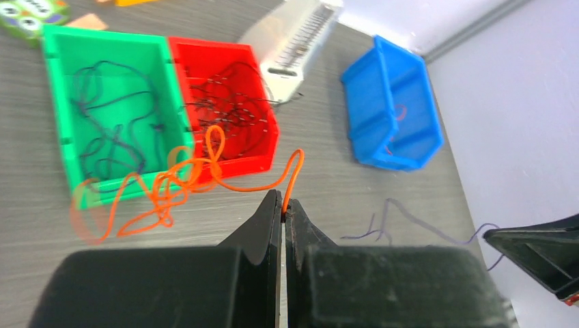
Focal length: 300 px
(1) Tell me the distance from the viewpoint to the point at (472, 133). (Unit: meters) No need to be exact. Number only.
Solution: 0.82
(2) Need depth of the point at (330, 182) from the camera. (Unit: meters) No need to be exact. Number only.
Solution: 0.54
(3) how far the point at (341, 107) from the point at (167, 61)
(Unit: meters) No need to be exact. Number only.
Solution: 0.37
